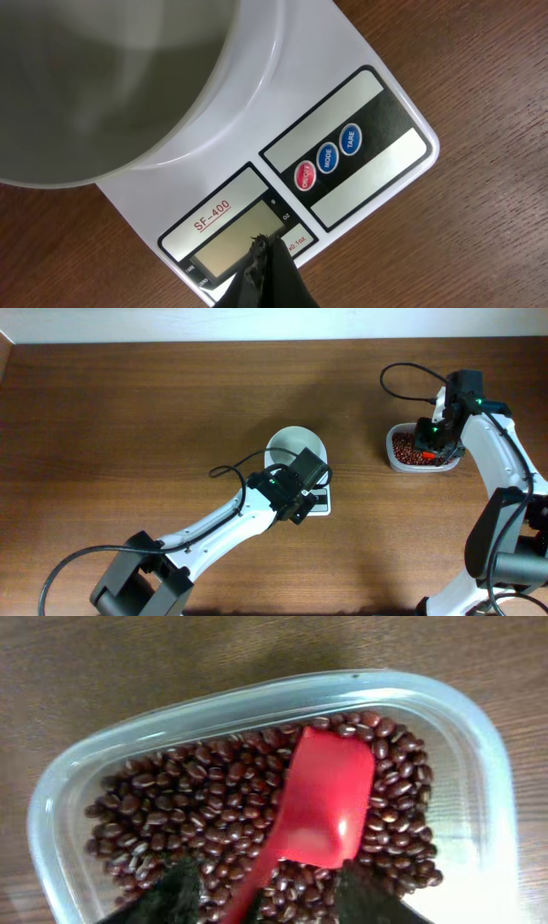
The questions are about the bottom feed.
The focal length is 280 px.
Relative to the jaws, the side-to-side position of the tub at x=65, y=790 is 7 cm left.
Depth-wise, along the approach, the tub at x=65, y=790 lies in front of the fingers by 1 cm.
